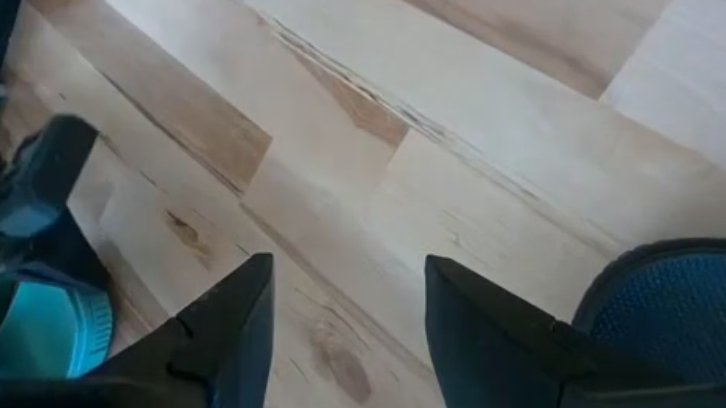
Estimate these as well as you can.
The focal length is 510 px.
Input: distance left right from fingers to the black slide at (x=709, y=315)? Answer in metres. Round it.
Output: Right by 0.10 m
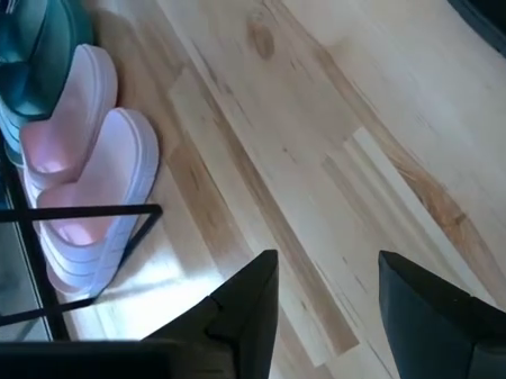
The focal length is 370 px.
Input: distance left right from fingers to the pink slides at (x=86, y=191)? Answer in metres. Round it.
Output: Left by 0.25 m
